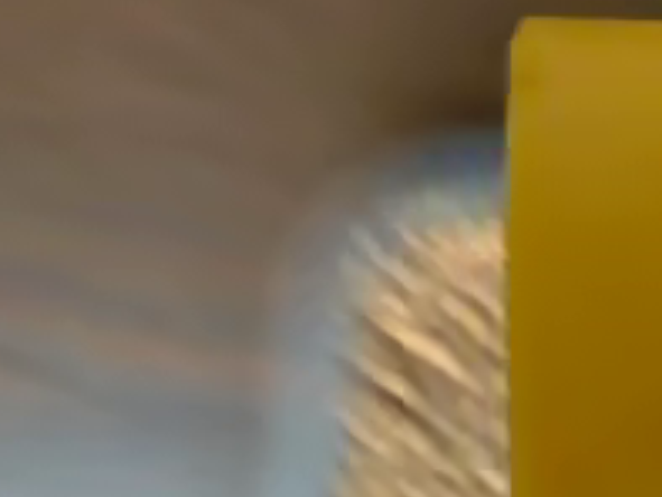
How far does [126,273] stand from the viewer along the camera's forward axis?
0.994ft

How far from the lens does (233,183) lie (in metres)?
0.301

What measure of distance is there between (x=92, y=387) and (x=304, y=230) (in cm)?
7.1

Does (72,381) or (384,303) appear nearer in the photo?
(384,303)

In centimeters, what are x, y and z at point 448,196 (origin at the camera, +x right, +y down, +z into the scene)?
(2.7, -1.1, 24.1)

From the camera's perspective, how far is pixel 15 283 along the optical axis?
0.304 metres

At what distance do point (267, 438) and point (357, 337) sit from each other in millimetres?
74

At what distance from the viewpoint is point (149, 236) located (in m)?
0.302

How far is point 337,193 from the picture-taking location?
0.983ft

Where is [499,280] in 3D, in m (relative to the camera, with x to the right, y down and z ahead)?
(0.039, 0.007, 0.247)

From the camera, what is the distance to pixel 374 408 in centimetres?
24.7

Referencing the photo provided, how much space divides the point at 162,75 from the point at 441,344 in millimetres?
109

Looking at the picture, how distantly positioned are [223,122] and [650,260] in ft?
0.702

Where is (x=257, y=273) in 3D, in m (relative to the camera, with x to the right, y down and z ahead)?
(-0.019, 0.007, 0.302)

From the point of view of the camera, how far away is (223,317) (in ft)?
0.993

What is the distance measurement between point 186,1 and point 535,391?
0.225 m

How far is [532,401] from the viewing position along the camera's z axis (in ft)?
0.309

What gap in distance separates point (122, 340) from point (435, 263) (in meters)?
0.101

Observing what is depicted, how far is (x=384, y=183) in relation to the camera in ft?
0.980
